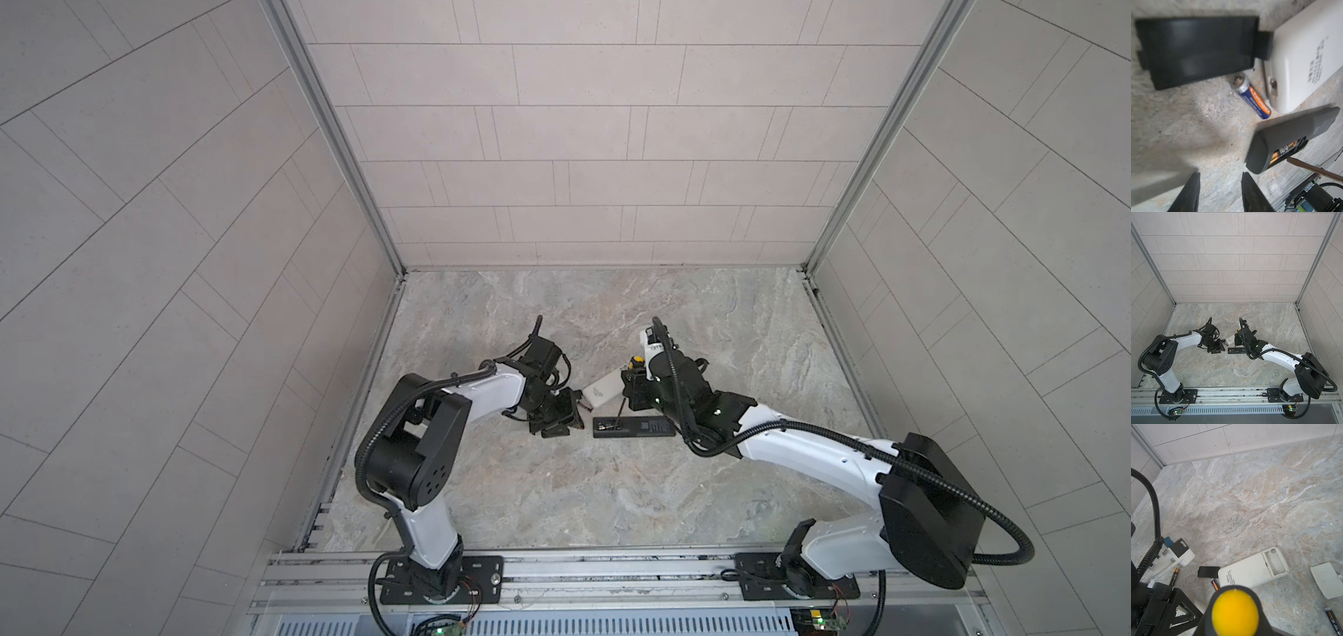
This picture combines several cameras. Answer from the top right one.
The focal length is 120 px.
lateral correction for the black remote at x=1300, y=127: right
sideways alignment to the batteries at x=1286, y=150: 0.064 m to the right
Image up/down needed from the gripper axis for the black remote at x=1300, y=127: up
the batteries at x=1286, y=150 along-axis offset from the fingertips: 0.029 m
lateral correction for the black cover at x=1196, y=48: 0.010 m to the left
